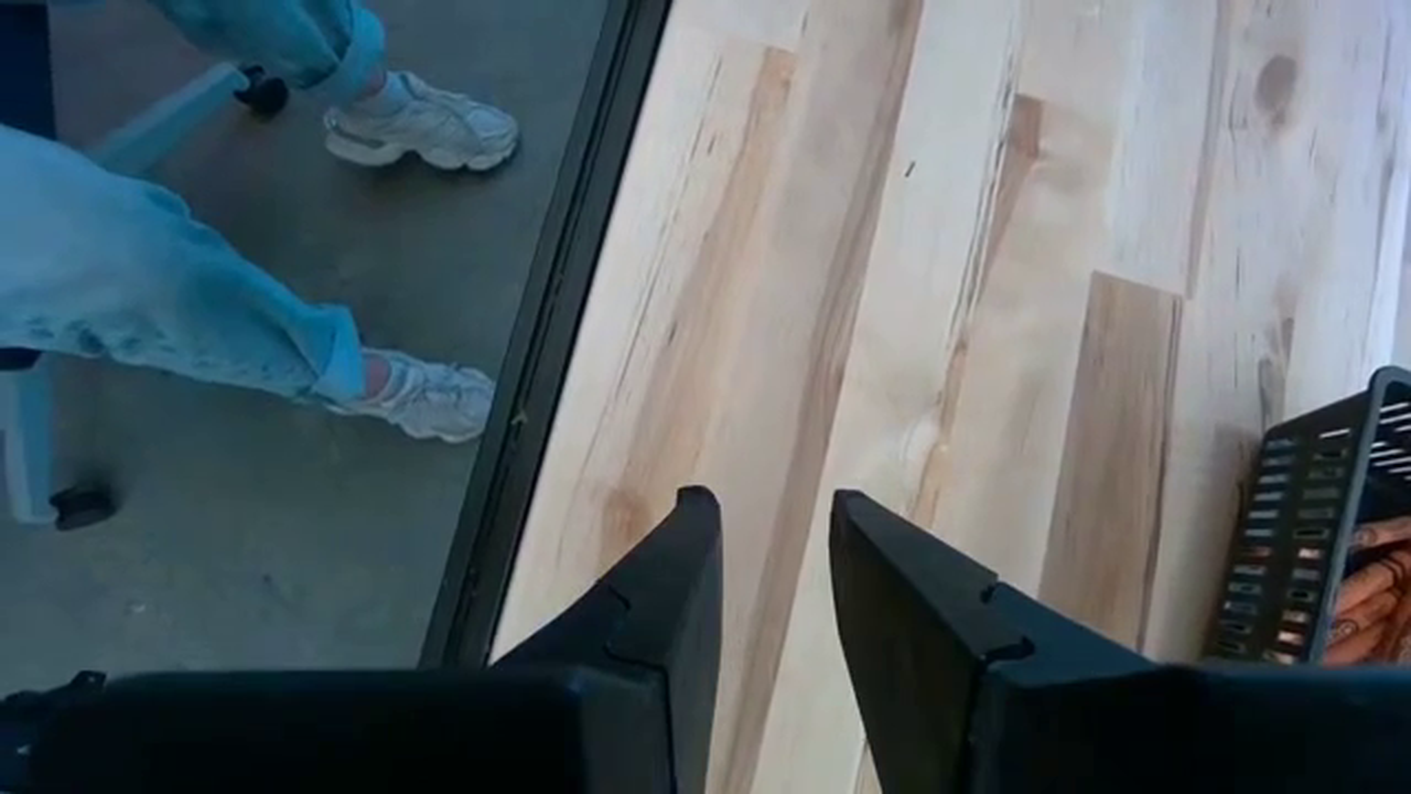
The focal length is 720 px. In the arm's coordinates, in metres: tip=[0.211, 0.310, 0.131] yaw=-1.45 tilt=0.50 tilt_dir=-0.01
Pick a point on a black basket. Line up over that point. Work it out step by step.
Black basket: at (1330, 475)
Spot straight below the gripper: (721, 507)
Offset right in the picture ≈ 0.194 m
Offset up in the picture ≈ 0.010 m
Picture right, in the arm's axes = (cos(yaw), sin(yaw)) = (cos(-1.45), sin(-1.45)) = (0.121, -0.993)
Picture up, in the arm's axes = (-sin(yaw), cos(yaw)) = (0.993, 0.121)
Move = offset right × picture right + offset up × picture up = 0.194 × (0.121, -0.993) + 0.010 × (0.993, 0.121) = (0.033, -0.191) m
Target = tip + move = (0.211, 0.310) + (0.033, -0.191) = (0.244, 0.119) m
Distance to move = √(0.033² + (-0.191)²) = 0.194 m
Already lined up (within 0.02 m)? 0.194 ≥ 0.02, so no
